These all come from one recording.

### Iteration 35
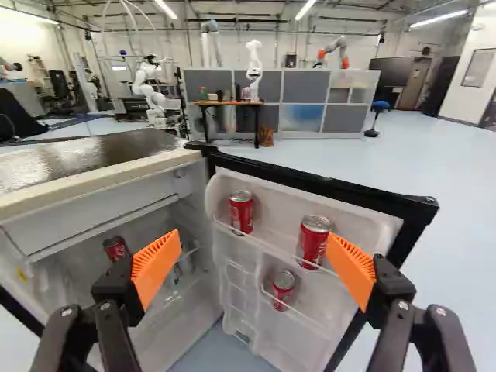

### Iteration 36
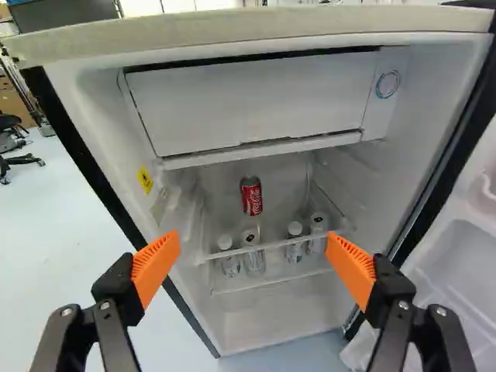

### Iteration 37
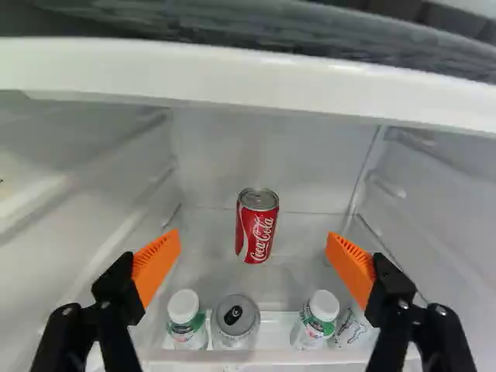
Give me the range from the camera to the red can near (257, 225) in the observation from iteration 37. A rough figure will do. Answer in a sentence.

The z-distance from the camera to the red can near (257, 225) in the observation from iteration 37 is 26 cm.

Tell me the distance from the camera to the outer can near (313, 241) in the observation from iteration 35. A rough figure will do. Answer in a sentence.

The range from the camera to the outer can near (313, 241) in the observation from iteration 35 is 35 cm.

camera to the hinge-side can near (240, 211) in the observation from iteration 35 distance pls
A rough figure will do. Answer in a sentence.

As far as I can tell, the hinge-side can near (240, 211) in the observation from iteration 35 is 42 cm from the camera.

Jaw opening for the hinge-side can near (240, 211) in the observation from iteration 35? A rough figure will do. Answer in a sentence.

A gripper closing on the hinge-side can near (240, 211) in the observation from iteration 35 needs an opening of about 5 cm.

